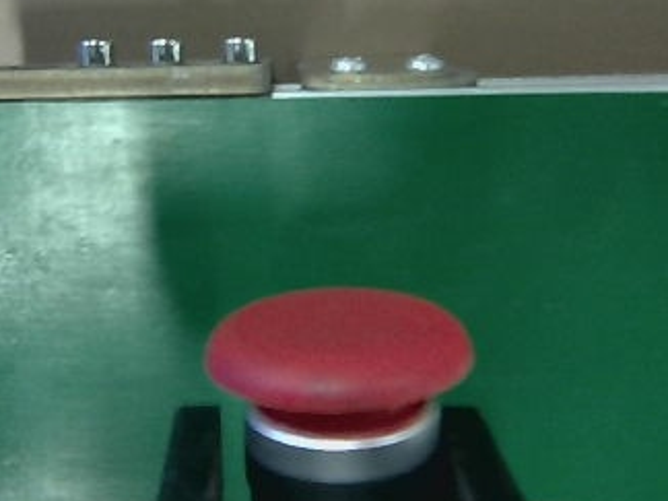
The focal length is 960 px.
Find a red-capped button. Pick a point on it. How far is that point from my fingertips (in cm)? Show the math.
Where the fingertips would meet: at (341, 462), depth ≈ 16.0 cm
Red-capped button: at (359, 353), depth ≈ 14.1 cm
Forward = object depth - fingertip depth = 14.1 - 16.0 = -1.9 cm
Right of the fingertips ≈ 0.1 cm
Down from the fingertips ≈ -2.3 cm
Straight-line distance = √(forward² + right² + down²) = √((-1.9)² + 0.1² + (-2.3)²) = 3.0 cm
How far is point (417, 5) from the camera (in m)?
0.25
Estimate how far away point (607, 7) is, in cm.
24.5
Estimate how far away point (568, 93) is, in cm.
18.0
